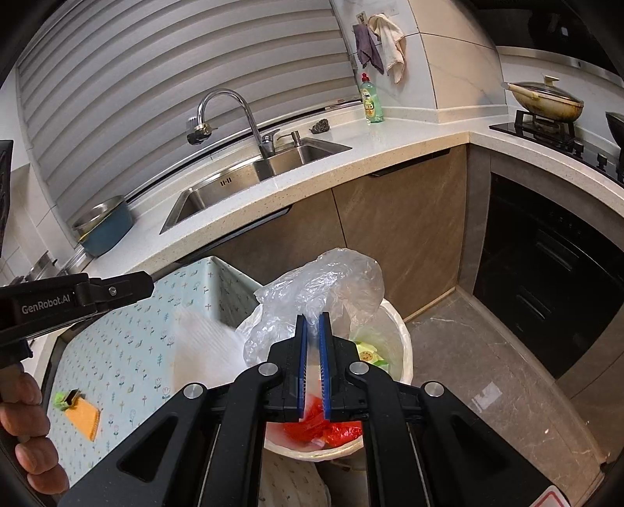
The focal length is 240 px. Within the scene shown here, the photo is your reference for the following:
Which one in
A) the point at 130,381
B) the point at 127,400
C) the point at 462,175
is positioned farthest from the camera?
the point at 462,175

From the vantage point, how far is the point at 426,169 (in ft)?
2.007

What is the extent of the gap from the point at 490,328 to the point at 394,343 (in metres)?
0.890

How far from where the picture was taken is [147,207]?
88.0 cm

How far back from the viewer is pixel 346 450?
0.181 meters

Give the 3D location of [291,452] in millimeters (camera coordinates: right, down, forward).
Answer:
(-23, 197, 193)

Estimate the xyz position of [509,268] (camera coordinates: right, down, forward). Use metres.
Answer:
(0.709, 0.024, 0.666)

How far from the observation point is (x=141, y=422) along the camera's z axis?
8.58 inches

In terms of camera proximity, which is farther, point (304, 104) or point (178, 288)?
point (304, 104)

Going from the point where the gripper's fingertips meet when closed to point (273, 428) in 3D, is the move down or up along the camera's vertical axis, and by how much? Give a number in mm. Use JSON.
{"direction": "down", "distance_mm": 184}

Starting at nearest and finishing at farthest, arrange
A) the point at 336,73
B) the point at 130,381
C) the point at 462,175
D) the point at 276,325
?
the point at 276,325 < the point at 130,381 < the point at 462,175 < the point at 336,73

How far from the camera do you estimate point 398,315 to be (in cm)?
28.1

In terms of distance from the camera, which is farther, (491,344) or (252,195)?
(491,344)

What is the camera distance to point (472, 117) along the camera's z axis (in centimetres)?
68.5

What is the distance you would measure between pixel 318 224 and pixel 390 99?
2.384ft

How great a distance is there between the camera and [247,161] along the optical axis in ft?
2.951

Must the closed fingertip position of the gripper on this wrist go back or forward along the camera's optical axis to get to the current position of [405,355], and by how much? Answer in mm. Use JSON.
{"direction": "forward", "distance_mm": 111}

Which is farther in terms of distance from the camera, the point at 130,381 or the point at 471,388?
the point at 471,388

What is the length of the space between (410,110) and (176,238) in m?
0.913

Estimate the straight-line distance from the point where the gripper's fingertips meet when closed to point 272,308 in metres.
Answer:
0.030

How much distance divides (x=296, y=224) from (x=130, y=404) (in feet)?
1.679

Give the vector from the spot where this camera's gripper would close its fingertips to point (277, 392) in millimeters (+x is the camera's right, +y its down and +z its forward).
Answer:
(-13, 6, -59)

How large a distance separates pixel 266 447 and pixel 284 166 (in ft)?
2.989

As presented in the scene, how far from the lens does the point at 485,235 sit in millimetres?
732

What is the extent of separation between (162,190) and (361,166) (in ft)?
2.796

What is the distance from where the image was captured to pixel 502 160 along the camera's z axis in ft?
1.670

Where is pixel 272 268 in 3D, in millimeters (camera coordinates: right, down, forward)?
(-104, 15, 614)
